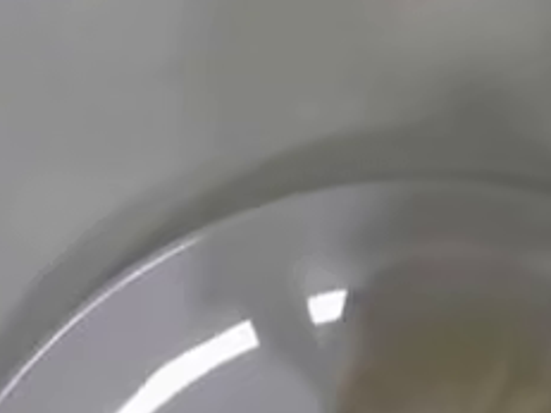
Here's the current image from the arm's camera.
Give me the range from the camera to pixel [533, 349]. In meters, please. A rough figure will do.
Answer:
0.24 meters
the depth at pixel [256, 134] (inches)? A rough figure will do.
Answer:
10 inches
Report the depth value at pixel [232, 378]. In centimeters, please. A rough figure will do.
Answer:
25 centimeters
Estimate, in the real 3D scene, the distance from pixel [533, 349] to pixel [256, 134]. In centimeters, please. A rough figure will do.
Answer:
11 centimeters
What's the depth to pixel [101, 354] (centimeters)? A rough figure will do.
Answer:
24 centimeters
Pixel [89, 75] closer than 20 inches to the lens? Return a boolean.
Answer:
true
